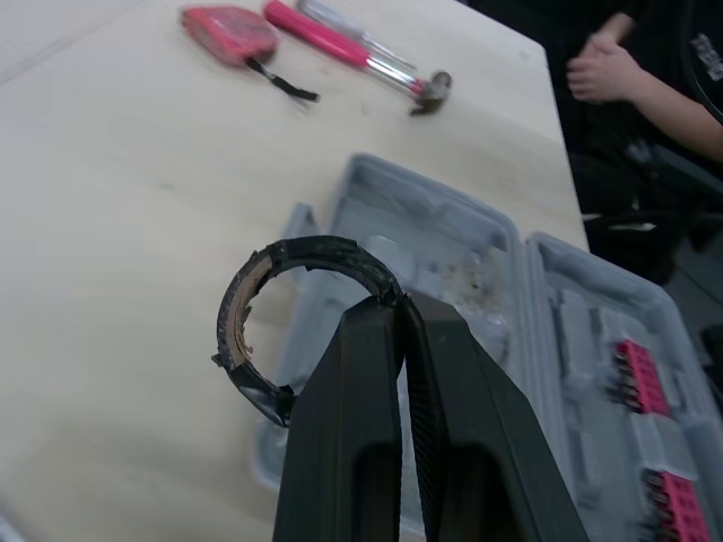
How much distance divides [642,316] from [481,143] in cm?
17.9

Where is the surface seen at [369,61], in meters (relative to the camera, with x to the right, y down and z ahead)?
(0.010, -0.182, 0.382)

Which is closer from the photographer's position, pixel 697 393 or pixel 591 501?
pixel 591 501

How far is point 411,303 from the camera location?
0.287 ft

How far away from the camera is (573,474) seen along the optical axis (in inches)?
7.78

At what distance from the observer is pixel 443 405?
6.4cm

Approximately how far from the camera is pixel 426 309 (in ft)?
0.277

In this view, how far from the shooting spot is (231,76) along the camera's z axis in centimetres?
30.3

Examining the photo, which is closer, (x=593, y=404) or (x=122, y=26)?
(x=593, y=404)

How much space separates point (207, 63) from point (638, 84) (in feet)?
2.805

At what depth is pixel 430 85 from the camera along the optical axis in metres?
0.386

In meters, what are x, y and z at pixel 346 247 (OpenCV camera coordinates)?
(-0.003, -0.005, 0.100)

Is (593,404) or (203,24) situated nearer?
(593,404)

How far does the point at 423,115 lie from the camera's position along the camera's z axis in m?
0.361

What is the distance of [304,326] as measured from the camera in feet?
0.630

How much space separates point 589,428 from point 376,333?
7.66 inches

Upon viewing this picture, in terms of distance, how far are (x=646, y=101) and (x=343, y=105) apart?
799mm
